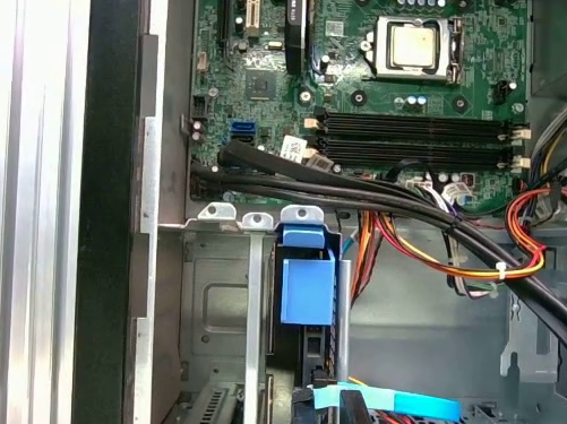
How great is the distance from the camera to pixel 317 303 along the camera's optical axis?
17.9 cm

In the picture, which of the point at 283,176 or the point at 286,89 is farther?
the point at 286,89

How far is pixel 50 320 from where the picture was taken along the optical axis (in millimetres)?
334

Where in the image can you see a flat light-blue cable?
(385, 404)

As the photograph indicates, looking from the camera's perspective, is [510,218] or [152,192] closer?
[152,192]

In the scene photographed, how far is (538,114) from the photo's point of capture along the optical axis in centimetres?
33.8

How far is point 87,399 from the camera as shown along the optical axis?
16.0 cm

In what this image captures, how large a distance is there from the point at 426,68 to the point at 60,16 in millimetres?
277

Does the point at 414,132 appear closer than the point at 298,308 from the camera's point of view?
No

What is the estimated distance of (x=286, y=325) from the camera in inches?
7.21

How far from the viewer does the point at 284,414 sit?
0.594 feet

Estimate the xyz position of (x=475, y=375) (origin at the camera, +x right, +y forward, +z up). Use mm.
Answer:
(148, 332, -126)

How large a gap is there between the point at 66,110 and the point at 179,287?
15.9 centimetres

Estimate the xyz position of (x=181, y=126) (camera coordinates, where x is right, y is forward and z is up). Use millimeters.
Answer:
(-68, 306, 57)

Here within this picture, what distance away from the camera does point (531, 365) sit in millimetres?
275

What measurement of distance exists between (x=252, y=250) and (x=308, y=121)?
151 millimetres

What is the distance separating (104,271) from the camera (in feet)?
0.535

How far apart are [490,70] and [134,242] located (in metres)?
0.291
